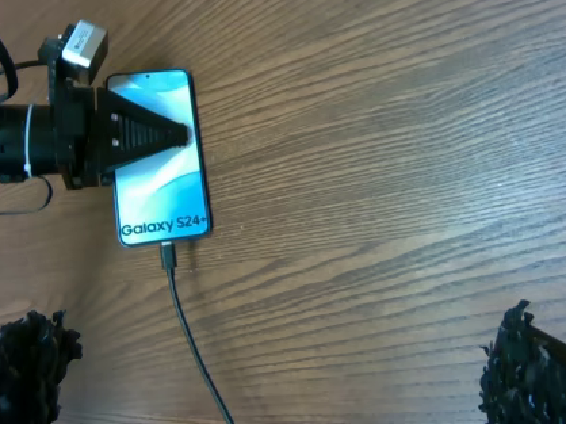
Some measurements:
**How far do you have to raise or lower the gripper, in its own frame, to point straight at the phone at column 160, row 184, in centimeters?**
Move 9.2 cm down.

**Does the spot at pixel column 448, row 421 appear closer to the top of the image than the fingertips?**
No.

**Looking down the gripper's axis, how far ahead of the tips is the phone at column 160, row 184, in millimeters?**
I'd say 271 mm.

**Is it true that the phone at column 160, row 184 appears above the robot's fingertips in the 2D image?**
Yes.

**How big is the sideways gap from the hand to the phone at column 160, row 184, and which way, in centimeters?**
Around 10.7 cm left.

